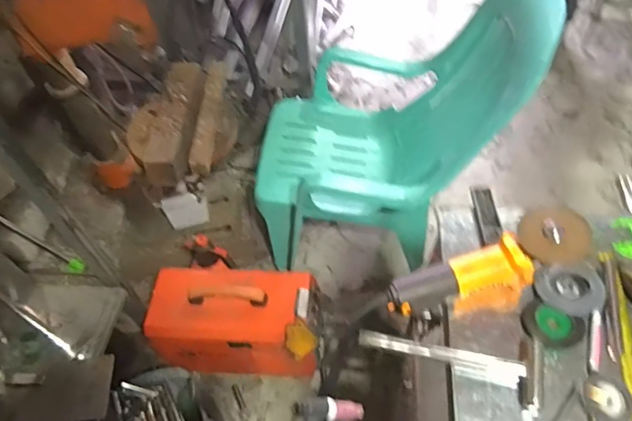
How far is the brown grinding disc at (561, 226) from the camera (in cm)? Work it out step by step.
Opposite edges: (516, 235), (592, 235)
Physical span across the line of sight ≈ 10.6 cm
Span in the image = 592 − 516 = 76 px
Focal length ≈ 490 px
Depth = focal length × physical span / span in the image = 490 × 10.6 / 76 = 68.3 cm
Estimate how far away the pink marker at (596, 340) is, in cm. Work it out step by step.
Opposite edges: (598, 310), (594, 372)
Physical span across the line of sight ≈ 8.6 cm
Span in the image = √((598 − 594)² + (372 − 310)²) = 62 px
Depth = focal length × physical span / span in the image = 490 × 8.6 / 62 = 68.0 cm
